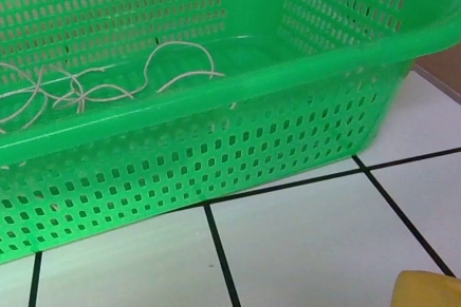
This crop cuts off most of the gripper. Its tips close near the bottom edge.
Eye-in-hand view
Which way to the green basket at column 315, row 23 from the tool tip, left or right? right
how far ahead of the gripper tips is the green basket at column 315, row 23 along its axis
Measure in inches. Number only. 11
